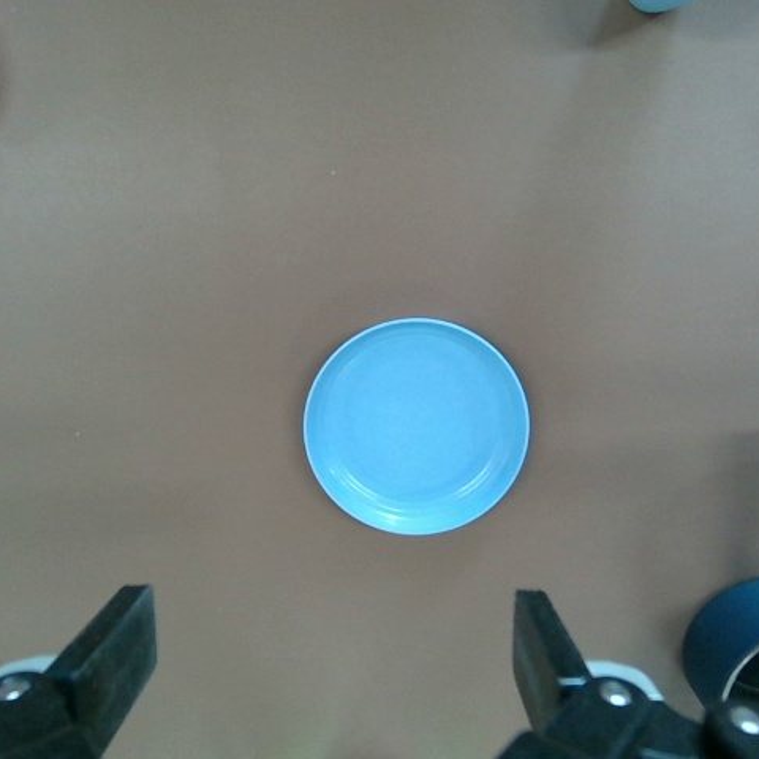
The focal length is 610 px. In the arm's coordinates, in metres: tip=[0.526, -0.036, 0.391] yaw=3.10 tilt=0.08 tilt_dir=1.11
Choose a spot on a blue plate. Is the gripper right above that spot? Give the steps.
Blue plate: pixel (416, 429)
Going straight down, the gripper lands at: (378, 366)
Offset right in the picture ≈ 0.034 m
Offset up in the picture ≈ -0.059 m
Picture right, in the arm's axes = (cos(yaw), sin(yaw)) = (cos(3.10), sin(3.10)) = (-0.999, 0.042)
Picture up, in the arm's axes = (-sin(yaw), cos(yaw)) = (-0.042, -0.999)
Move = offset right × picture right + offset up × picture up = 0.034 × (-0.999, 0.042) + (-0.059) × (-0.042, -0.999) = (-0.031, 0.060) m
Goal = tip + move = (0.526, -0.036) + (-0.031, 0.060) = (0.495, 0.024) m
Distance to move = √((-0.031)² + 0.060²) = 0.068 m
Lined up (within 0.02 m)? 0.068 ≥ 0.02, so no
